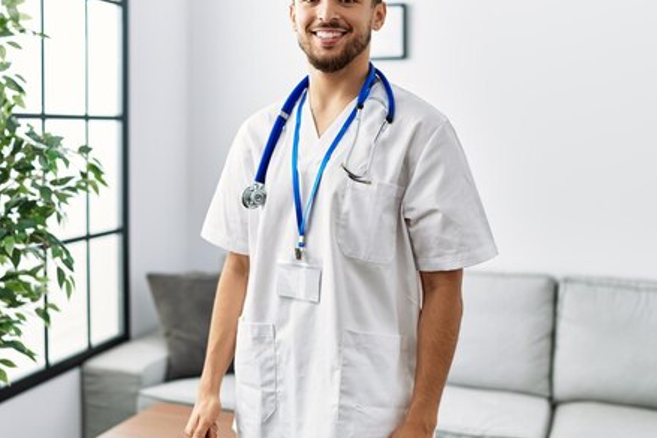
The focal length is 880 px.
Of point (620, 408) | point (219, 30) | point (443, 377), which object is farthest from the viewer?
point (219, 30)

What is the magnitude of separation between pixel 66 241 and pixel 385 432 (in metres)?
1.90

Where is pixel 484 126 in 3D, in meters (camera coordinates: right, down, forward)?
(0.62, -0.37, 3.51)

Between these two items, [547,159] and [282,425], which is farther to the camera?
[547,159]

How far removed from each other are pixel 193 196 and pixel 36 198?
1.59 meters

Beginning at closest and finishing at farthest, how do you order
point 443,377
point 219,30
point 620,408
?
1. point 443,377
2. point 620,408
3. point 219,30

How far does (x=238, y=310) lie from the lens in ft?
5.55

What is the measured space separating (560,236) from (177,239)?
1.65 m

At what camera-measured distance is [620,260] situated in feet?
11.1

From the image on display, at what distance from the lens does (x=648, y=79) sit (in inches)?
130

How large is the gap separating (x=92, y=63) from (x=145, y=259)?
0.87 meters

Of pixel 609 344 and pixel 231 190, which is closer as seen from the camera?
pixel 231 190

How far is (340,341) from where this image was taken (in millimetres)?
1502

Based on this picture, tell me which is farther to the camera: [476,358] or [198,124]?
[198,124]

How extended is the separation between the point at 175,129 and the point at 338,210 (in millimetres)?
2456

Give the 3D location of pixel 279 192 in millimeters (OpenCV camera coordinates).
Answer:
(-89, -49, 1580)

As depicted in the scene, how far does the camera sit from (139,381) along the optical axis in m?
3.12

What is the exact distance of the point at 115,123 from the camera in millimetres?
3425

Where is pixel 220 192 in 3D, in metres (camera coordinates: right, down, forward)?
(-0.21, -0.05, 1.72)

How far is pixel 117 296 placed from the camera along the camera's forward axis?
350cm

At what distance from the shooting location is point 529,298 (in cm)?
329

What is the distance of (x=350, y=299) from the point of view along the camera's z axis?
151 cm

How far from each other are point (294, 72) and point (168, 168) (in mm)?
683
